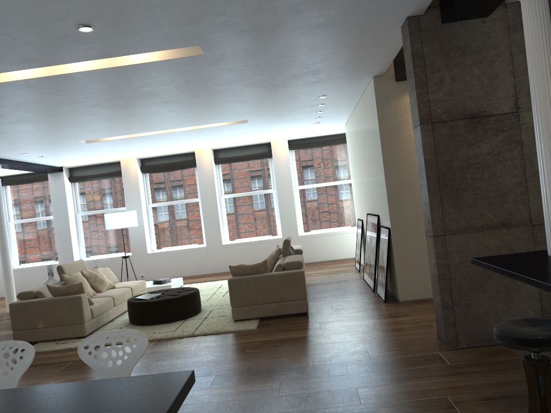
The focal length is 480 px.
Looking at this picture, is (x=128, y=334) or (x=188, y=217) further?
(x=188, y=217)

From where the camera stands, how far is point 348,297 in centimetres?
697

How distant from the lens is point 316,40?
459 cm

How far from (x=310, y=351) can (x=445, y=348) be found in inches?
49.8

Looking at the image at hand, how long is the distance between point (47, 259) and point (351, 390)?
10517mm

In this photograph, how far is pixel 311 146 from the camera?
11.6 meters

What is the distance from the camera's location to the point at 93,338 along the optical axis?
287 centimetres

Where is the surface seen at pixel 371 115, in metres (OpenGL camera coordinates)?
(1.36, 1.28, -6.76)

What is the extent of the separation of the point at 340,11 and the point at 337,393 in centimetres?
305

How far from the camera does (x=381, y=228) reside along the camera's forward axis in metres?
6.95

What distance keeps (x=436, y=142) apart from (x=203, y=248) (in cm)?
807

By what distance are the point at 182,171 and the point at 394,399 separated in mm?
9329

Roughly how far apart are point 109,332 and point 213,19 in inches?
97.7

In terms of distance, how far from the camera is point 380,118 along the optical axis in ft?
20.6

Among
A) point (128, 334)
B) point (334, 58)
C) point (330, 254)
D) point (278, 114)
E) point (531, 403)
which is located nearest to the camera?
point (531, 403)

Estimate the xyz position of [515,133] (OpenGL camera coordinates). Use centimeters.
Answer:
(212, 64, -421)

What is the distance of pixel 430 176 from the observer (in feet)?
13.9

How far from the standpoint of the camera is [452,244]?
424 centimetres

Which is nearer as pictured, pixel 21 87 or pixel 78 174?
pixel 21 87

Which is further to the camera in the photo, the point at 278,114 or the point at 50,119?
the point at 278,114

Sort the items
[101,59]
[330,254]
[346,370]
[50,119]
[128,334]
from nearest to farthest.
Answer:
[128,334] < [346,370] < [101,59] < [50,119] < [330,254]

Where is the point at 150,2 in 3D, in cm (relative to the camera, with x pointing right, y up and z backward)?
(-88, 144, -337)

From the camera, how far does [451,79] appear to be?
4.23m
